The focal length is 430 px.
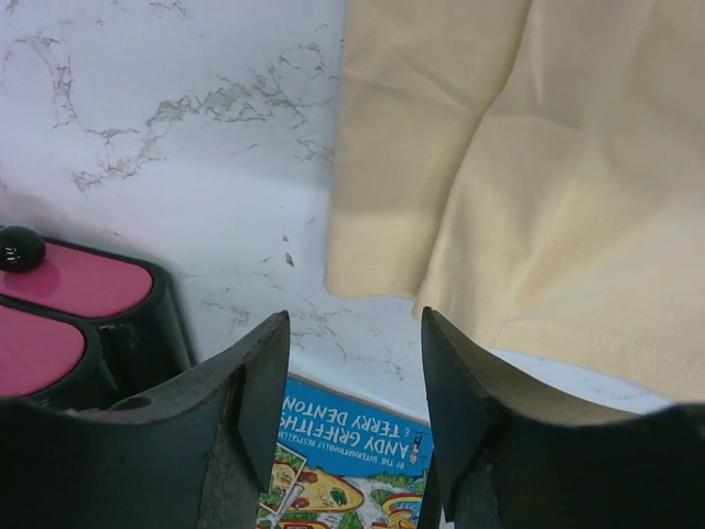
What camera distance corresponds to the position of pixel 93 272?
283 millimetres

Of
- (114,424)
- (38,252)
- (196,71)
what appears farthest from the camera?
(38,252)

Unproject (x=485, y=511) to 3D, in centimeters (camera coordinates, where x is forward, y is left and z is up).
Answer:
(7.7, -2.3, -4.4)

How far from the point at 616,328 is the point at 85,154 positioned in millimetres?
318

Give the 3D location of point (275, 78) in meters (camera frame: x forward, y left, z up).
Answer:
(0.198, 0.038, 0.086)

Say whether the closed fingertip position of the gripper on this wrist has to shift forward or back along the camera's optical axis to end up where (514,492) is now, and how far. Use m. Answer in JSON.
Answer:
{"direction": "back", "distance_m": 0.086}

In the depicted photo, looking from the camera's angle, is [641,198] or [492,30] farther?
[641,198]

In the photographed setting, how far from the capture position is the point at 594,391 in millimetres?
256

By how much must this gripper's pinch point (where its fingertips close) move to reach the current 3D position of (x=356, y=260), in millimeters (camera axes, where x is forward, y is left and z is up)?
(84, 0, 22)

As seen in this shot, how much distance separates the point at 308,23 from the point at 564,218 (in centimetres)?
13.8

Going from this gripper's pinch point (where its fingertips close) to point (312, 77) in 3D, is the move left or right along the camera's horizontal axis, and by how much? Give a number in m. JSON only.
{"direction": "left", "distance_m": 0.019}

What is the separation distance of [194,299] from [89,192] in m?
0.10

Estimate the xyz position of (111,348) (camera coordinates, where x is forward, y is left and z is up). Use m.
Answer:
(0.257, 0.148, -0.049)

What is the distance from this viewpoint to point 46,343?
0.773 ft

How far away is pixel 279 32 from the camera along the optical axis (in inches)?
7.29

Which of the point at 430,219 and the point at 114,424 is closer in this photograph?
the point at 114,424

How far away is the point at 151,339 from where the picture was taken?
280 millimetres

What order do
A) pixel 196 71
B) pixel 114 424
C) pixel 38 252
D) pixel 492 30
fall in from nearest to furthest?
pixel 114 424 < pixel 492 30 < pixel 196 71 < pixel 38 252

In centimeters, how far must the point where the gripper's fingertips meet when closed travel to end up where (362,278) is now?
8.8

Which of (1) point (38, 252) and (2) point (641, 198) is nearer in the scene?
(2) point (641, 198)

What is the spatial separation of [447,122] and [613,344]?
150mm

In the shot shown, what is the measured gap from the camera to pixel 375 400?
0.32 metres

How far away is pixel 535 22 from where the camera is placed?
14.8cm

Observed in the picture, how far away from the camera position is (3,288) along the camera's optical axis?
26.6cm

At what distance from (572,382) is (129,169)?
29.3 centimetres

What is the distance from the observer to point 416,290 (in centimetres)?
23.6

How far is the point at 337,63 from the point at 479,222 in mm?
93
